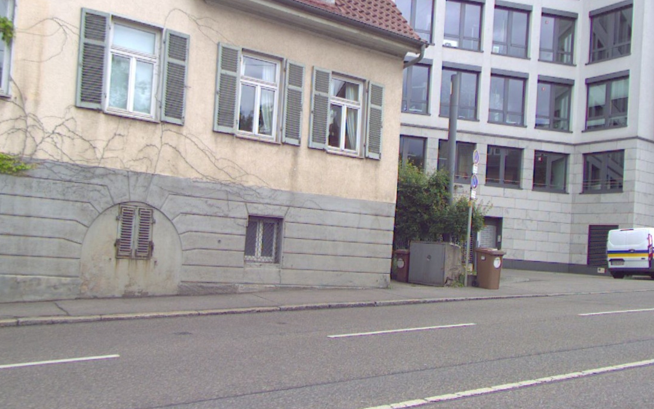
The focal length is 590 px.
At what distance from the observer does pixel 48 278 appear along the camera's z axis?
402 inches

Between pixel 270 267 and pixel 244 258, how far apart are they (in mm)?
701

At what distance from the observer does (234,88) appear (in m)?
12.6

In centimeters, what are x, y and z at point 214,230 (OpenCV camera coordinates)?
(-237, 53, 1228)

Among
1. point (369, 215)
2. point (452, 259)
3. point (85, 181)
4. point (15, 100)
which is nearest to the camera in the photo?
point (15, 100)

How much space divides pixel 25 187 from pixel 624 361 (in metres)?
9.35

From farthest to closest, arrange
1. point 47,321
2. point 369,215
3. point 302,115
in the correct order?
point 369,215
point 302,115
point 47,321

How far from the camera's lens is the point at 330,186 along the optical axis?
46.3ft

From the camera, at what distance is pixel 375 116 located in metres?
15.0

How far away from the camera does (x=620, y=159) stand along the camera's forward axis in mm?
30880

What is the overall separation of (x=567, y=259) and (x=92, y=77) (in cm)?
2795

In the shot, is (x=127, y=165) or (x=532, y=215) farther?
(x=532, y=215)

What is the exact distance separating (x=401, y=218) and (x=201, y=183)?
8.29 m

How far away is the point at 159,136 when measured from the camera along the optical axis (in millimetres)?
11526

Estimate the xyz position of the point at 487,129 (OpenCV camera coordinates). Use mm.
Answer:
(8079, -3678, 31539)

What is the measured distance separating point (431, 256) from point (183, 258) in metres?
7.52

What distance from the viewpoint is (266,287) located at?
12962mm

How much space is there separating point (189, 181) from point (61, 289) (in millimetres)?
3211

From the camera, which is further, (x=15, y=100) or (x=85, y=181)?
(x=85, y=181)

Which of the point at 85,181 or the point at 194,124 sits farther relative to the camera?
the point at 194,124

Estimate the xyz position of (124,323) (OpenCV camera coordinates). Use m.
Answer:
(-3.02, 1.71, 8.48)

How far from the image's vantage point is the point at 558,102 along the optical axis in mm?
33939

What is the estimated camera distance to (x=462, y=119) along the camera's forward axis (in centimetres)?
3108
